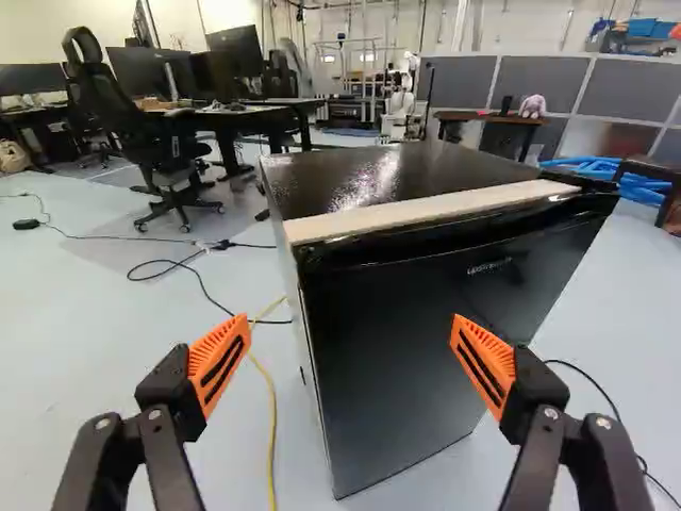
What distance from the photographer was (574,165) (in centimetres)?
270.9

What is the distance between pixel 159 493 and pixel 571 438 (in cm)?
15.2

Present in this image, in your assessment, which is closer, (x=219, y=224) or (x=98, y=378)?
(x=98, y=378)

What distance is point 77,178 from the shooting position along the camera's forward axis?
3.097m

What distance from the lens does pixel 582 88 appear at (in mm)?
2485

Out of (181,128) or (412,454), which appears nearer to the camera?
(412,454)

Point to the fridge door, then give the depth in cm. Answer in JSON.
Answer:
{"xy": [415, 352], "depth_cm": 37.6}

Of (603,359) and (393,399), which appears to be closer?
(393,399)

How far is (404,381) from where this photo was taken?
0.415 metres

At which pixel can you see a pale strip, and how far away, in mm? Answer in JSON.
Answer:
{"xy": [426, 211], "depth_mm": 298}

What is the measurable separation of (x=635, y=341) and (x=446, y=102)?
2.799 m

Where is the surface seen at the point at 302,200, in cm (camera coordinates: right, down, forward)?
(-6.3, -8.6, 32.7)

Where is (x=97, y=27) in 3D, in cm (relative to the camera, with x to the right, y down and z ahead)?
(-400.1, -378.5, 368.5)

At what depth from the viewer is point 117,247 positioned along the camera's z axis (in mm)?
1733

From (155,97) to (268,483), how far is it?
2.673 m

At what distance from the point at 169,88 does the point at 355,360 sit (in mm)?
2793

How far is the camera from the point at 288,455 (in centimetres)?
75.8

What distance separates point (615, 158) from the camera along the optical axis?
8.297 feet

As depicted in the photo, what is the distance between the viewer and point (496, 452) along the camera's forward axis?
759 millimetres
